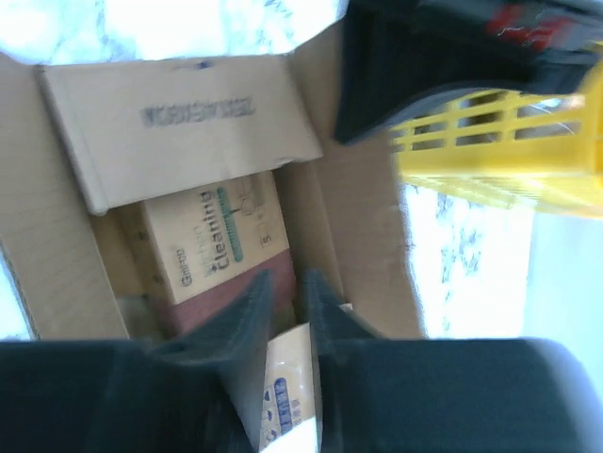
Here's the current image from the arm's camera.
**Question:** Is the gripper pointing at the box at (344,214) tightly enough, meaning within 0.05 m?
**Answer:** no

